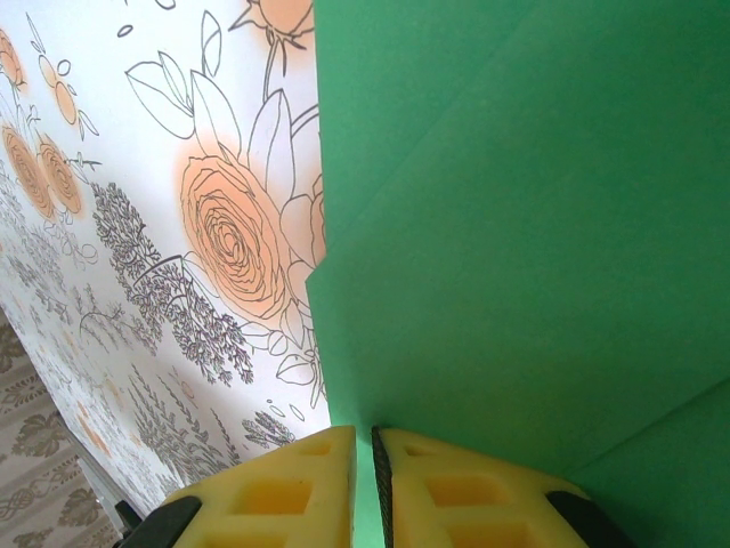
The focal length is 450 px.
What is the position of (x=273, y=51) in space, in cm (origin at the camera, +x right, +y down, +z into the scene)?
(-1.5, -3.4, 6.8)

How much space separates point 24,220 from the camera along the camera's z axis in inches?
8.99

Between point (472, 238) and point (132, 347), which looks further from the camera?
point (132, 347)

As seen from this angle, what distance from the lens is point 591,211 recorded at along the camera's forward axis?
47 millimetres

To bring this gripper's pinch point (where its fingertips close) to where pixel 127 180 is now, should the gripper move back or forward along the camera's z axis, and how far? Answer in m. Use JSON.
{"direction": "forward", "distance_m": 0.030}

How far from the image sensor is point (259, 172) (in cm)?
8.3

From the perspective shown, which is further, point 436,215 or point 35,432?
point 35,432

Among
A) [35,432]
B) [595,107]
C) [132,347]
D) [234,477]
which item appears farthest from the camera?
[35,432]

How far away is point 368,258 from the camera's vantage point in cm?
7.3

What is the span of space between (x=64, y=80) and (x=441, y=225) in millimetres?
124

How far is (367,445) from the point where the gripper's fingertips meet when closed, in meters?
0.003

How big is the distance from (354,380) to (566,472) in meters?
0.042

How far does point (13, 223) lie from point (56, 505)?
0.588 metres

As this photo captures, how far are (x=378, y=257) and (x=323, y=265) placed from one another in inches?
0.50

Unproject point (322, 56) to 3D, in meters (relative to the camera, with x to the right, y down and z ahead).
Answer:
(-0.006, -0.030, 0.062)

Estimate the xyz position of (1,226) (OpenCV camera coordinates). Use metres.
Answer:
(-0.233, -0.030, 0.279)

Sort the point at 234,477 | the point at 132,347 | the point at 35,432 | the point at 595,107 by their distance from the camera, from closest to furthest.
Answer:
the point at 595,107 < the point at 234,477 < the point at 132,347 < the point at 35,432

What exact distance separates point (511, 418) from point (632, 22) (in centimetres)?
5.2

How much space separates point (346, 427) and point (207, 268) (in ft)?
0.182

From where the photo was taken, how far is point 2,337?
0.558 metres

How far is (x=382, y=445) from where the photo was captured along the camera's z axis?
0.081m

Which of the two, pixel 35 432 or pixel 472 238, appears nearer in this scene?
pixel 472 238

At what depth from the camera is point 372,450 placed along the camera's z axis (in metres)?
0.088

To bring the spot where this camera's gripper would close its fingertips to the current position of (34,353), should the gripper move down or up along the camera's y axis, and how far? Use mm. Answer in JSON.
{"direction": "down", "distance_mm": 45}

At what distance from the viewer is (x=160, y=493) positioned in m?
0.307

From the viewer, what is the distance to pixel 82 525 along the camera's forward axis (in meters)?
0.671

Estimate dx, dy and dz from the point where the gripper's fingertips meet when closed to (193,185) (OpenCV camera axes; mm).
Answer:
(-41, -56, 8)
